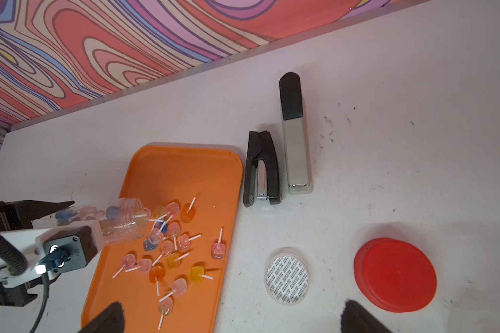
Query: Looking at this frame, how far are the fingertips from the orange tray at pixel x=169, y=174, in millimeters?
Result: 325
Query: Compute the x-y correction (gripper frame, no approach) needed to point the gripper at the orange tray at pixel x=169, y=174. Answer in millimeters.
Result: left by 118, down by 70
